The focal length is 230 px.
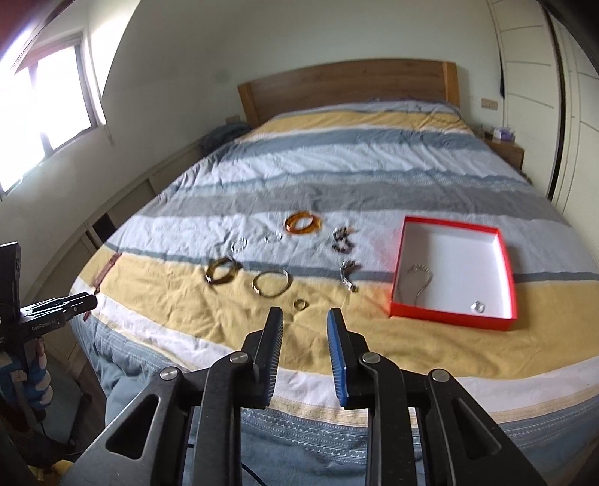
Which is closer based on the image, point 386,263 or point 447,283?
point 447,283

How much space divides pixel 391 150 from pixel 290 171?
1.383ft

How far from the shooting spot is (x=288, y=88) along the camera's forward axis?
1552 millimetres

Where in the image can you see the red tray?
(507, 266)

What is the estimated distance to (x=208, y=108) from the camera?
1.818 meters

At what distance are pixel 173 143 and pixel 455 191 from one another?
2023 millimetres

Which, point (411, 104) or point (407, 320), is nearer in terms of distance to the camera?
point (407, 320)

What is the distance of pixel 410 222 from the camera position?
0.418m

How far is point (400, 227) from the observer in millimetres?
450

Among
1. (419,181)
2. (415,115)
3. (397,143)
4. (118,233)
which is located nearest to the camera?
(419,181)

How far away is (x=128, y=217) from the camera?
1.296 meters

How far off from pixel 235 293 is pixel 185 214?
1.619ft

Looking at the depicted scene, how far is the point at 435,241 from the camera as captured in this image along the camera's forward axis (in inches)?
15.66

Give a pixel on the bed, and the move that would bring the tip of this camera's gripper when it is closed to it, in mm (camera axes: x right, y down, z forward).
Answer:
(374, 175), offset (211, -280, 529)

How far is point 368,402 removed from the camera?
64mm

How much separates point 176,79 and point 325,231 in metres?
2.127

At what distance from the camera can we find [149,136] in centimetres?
132.7

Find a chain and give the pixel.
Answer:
(415, 279)

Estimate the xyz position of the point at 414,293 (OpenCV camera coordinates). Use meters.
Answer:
(0.175, 0.062, 0.334)

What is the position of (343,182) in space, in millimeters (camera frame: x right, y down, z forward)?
(113, -215, 656)
